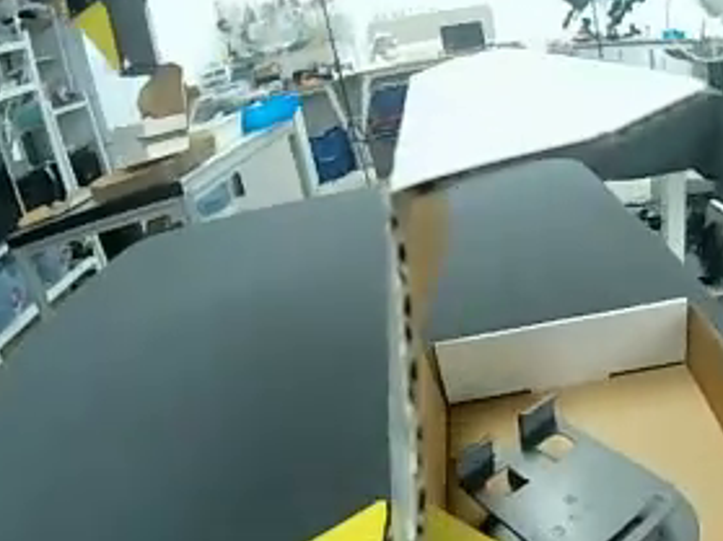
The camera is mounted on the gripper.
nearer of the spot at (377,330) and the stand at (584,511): the stand at (584,511)
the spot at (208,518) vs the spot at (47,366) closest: the spot at (208,518)
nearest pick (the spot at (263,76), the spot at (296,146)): the spot at (296,146)
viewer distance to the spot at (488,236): 50cm
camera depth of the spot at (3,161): 262cm
